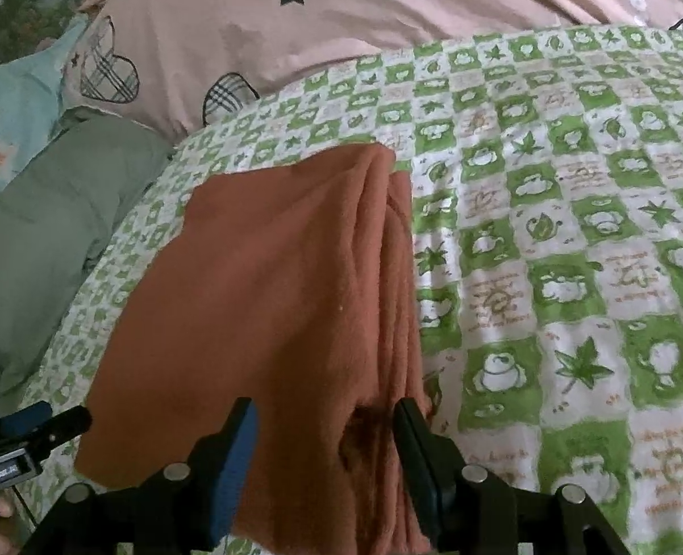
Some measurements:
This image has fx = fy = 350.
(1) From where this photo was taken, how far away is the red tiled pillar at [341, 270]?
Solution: no red tiled pillar in view
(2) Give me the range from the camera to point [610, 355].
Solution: 11.6cm
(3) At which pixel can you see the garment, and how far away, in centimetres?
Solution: [271, 295], 18.6cm
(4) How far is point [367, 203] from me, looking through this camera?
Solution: 20.4cm
